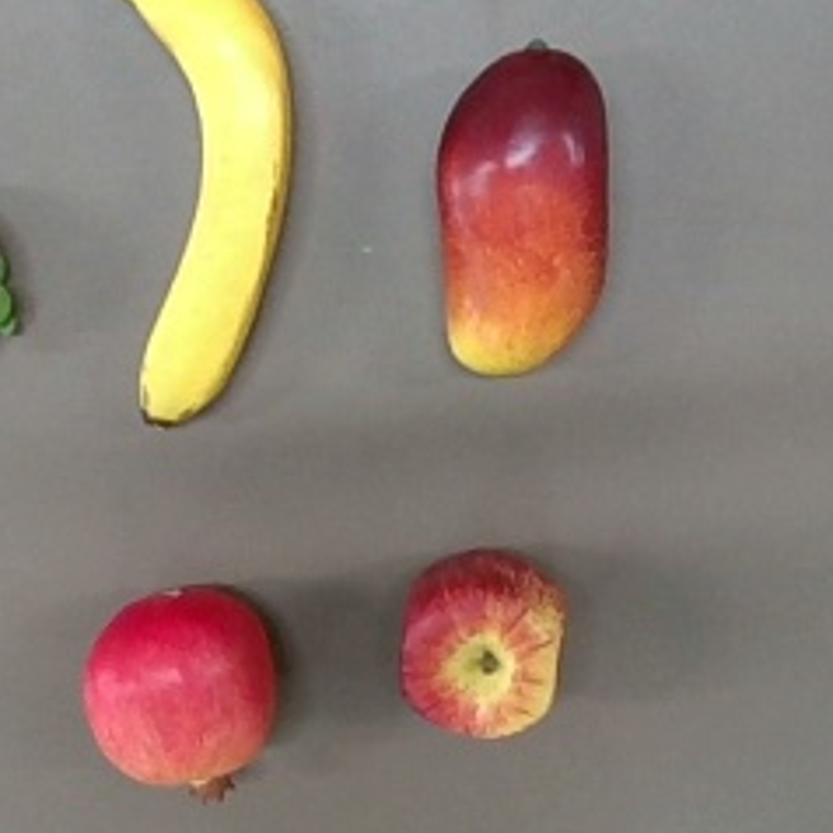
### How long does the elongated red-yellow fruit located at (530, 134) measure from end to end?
Around 4.6 inches, longest side.

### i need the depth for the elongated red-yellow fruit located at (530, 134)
The camera is 18.8 inches from the elongated red-yellow fruit located at (530, 134).

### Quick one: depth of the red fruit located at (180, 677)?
Roughly 20.6 inches.

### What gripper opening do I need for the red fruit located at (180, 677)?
2.9 inches or so.

